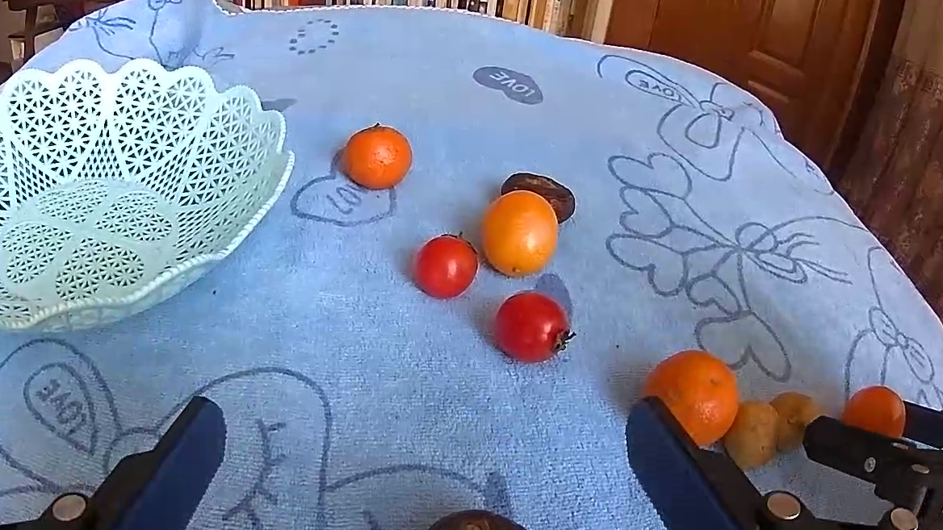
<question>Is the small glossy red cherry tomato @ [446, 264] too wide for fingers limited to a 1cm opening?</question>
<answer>yes</answer>
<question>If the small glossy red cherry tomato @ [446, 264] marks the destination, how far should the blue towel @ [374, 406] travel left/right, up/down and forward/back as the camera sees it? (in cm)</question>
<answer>right 2.8, up 5.1, forward 3.9</answer>
